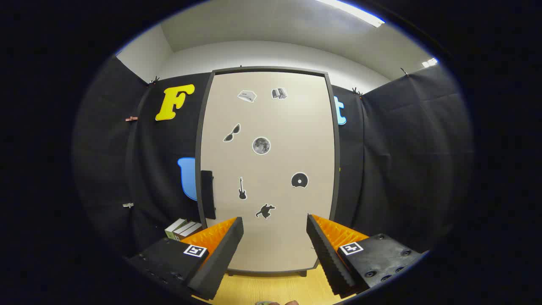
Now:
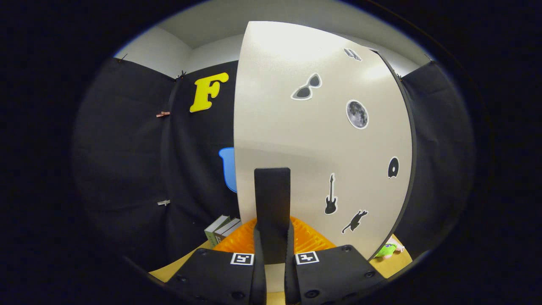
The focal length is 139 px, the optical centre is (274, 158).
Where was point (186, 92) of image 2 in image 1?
[155, 99]
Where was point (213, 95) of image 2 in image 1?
[178, 106]
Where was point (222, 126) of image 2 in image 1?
[180, 138]
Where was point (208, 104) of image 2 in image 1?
[172, 115]
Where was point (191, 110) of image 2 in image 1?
[156, 118]
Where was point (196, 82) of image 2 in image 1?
[165, 90]
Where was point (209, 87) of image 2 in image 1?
[175, 98]
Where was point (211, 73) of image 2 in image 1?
[180, 83]
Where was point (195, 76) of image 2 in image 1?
[166, 83]
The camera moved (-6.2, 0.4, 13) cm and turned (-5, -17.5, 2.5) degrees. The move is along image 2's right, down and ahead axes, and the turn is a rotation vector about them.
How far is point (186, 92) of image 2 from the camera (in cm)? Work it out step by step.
In image 1: (155, 99)
Lens distortion: too large to triangulate
Depth by eye: about 65.3 cm
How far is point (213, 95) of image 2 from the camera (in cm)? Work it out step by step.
In image 1: (178, 106)
Lens distortion: too large to triangulate
Depth by eye: about 66.3 cm
